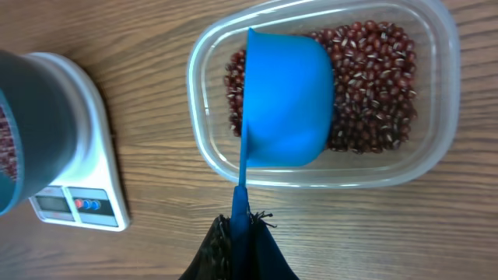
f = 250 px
1. The length of the scoop seen at (289, 75) is what?
(1) 20.9 cm
(2) 12.3 cm
(3) 7.3 cm
3
2. Find the distance between the scale seen at (80, 201) and the camera.
(1) 19.7 cm
(2) 31.7 cm
(3) 50.9 cm
2
3. Compute the depth of the scoop seen at (289, 75) in camera coordinates.
(1) 12.7 cm
(2) 21.0 cm
1
